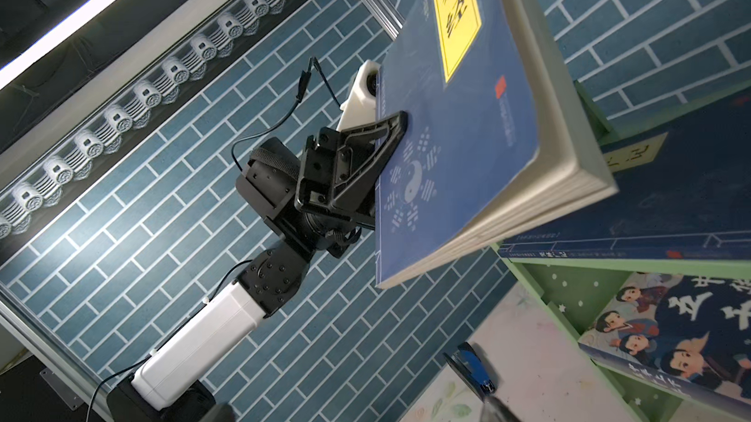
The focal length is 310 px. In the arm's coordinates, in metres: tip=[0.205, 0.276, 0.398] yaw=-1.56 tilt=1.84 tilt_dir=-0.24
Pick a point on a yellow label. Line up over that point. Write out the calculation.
Yellow label: at (457, 9)
Going straight down, the gripper lands: below the image
Error right in the image ≈ 0.143 m
Error up in the image ≈ 0.082 m
Image right, in the arm's axes = (cos(yaw), sin(yaw)) = (cos(-1.56), sin(-1.56)) = (0.011, -1.000)
Image up, in the arm's axes = (-sin(yaw), cos(yaw)) = (1.000, 0.011)
Move = error right × image right + error up × image up = 0.143 × (0.011, -1.000) + 0.082 × (1.000, 0.011) = (0.084, -0.142) m
Target = tip + move = (0.205, 0.276) + (0.084, -0.142) = (0.289, 0.134) m
Distance to move = √(0.084² + (-0.142)²) = 0.165 m
Lined up before the move (within 0.02 m)? 0.165 ≥ 0.02, so no
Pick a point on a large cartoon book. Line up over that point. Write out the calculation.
Large cartoon book: at (690, 332)
Going straight down, the gripper lands: below the image
Error right in the image ≈ 0.192 m
Error up in the image ≈ 0.170 m
Image right, in the arm's axes = (cos(yaw), sin(yaw)) = (cos(-1.56), sin(-1.56)) = (0.011, -1.000)
Image up, in the arm's axes = (-sin(yaw), cos(yaw)) = (1.000, 0.011)
Move = error right × image right + error up × image up = 0.192 × (0.011, -1.000) + 0.170 × (1.000, 0.011) = (0.172, -0.190) m
Target = tip + move = (0.205, 0.276) + (0.172, -0.190) = (0.377, 0.086) m
Distance to move = √(0.172² + (-0.190)²) = 0.256 m
Lined up before the move (within 0.02 m)? 0.256 ≥ 0.02, so no
